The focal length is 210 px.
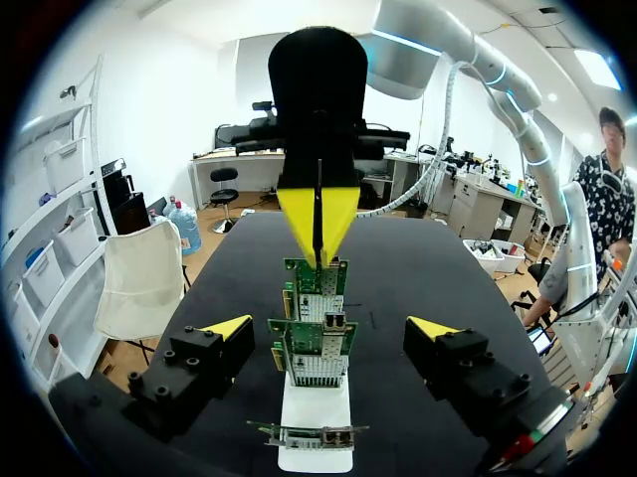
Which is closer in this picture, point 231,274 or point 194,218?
point 231,274

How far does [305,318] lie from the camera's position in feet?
0.797

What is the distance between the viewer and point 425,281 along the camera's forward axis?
1.323 ft

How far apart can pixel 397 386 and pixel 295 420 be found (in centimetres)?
13.8

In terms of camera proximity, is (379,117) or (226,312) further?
(379,117)

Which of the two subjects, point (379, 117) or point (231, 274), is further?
point (379, 117)

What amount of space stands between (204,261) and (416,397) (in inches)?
72.70

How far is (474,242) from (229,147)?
334.6 cm

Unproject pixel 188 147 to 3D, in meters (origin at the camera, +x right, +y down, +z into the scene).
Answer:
(-1.789, -1.227, 2.042)

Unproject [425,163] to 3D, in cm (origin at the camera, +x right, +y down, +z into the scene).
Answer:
(118.1, -96.8, 222.0)

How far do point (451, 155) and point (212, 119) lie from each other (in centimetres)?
319.6

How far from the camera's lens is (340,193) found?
11.6 cm

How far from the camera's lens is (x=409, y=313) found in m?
0.331

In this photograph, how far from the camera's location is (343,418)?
0.178 meters

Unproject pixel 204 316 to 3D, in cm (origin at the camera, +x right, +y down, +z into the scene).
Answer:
(-20.9, 12.5, 29.5)

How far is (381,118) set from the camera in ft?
8.016

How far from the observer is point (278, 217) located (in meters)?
0.631

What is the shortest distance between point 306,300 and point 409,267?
299 mm

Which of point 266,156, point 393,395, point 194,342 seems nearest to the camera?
point 194,342

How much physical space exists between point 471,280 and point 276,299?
0.429 meters

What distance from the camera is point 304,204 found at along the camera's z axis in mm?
114

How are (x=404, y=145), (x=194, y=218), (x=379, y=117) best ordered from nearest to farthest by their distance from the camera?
(x=404, y=145), (x=194, y=218), (x=379, y=117)

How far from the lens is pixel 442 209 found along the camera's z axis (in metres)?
2.354
